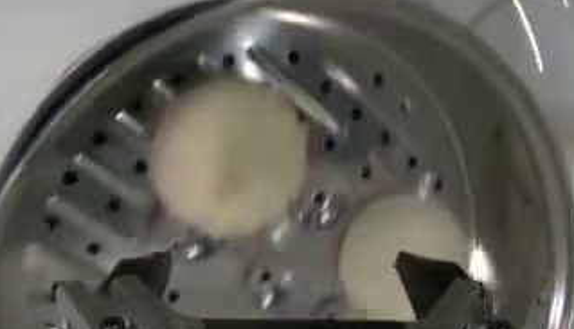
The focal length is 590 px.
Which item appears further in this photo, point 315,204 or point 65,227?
point 315,204

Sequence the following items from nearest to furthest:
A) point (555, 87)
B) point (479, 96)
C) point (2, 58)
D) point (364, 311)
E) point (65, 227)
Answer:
1. point (65, 227)
2. point (479, 96)
3. point (364, 311)
4. point (2, 58)
5. point (555, 87)

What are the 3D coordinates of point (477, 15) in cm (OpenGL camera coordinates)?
(17.2, 13.6, -53.4)

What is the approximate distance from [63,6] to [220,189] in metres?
0.20

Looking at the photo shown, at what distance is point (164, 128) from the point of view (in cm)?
28.1

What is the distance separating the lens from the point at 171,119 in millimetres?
280

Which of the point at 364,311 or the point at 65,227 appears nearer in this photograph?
the point at 65,227

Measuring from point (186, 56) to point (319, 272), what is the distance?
144 millimetres

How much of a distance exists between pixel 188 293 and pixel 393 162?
0.14m

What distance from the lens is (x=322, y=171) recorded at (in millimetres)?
330

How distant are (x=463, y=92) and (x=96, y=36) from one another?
0.816ft

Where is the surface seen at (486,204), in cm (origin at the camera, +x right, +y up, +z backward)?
(11.8, -2.3, -35.7)

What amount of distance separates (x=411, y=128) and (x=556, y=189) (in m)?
0.09

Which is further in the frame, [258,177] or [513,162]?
[513,162]

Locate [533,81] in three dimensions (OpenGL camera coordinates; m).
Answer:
(0.236, 0.080, -0.572)

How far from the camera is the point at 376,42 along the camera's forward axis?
1.061 feet

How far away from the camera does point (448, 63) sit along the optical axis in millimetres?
298

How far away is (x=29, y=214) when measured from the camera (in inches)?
10.27

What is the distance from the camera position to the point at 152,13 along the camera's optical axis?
415 millimetres

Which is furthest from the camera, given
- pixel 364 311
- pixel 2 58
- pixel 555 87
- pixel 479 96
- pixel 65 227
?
pixel 555 87

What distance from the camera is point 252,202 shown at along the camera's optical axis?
11.29 inches

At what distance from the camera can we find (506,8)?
545 mm

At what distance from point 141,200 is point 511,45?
40.9 centimetres
